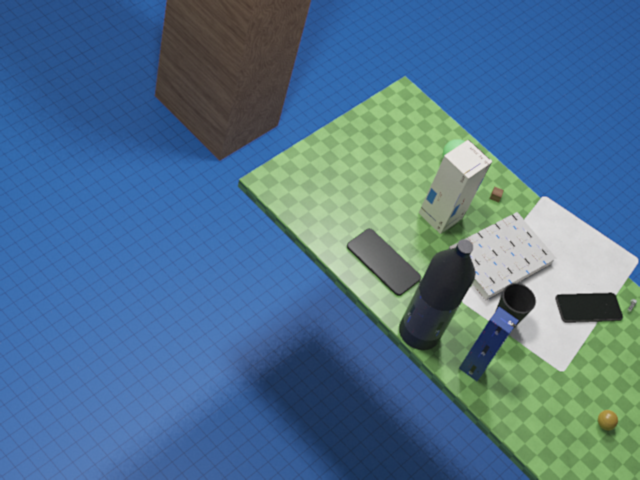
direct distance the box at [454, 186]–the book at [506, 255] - 0.21 metres
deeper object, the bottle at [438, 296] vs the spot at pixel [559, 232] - the spot at pixel [559, 232]
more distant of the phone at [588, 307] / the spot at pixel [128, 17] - the spot at pixel [128, 17]
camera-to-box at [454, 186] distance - 2.37 metres
